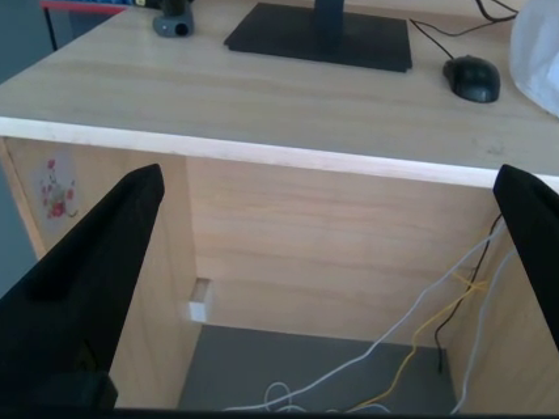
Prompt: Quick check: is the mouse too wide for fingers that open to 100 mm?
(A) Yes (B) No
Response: B

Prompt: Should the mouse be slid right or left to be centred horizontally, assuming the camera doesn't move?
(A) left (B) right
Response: A

